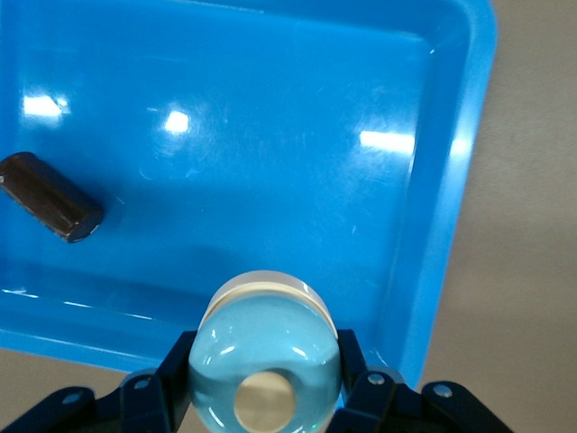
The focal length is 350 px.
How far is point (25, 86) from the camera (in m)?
0.239
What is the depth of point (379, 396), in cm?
10.4
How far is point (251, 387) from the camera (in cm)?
11.3
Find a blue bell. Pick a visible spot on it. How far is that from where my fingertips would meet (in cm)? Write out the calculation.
Where the fingertips would meet: at (267, 345), depth ≈ 16.4 cm
Blue bell: at (267, 350), depth ≈ 11.8 cm
Forward = object depth - fingertip depth = 11.8 - 16.4 = -4.6 cm
Right of the fingertips ≈ 0.3 cm
Down from the fingertips ≈ -1.5 cm
Distance = √(forward² + right² + down²) = √((-4.6)² + 0.3² + (-1.5)²) = 4.8 cm
